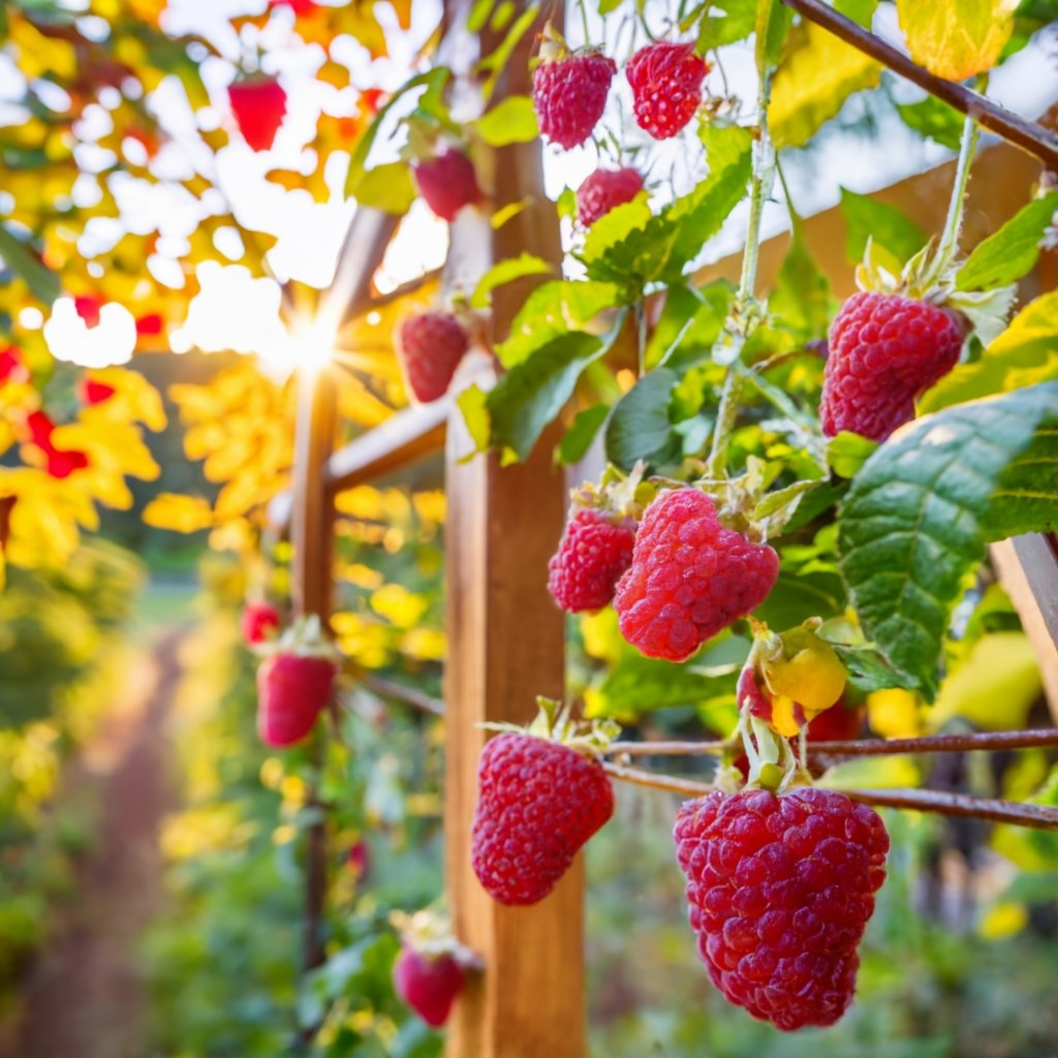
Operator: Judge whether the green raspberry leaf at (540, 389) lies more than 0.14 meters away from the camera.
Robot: Yep
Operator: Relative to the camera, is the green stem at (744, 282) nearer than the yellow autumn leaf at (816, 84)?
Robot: Yep
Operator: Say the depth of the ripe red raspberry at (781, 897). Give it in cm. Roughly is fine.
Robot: 15
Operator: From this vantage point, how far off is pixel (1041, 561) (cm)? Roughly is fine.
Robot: 17
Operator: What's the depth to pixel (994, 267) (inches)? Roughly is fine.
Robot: 7
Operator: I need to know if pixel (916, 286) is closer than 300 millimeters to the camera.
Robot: Yep
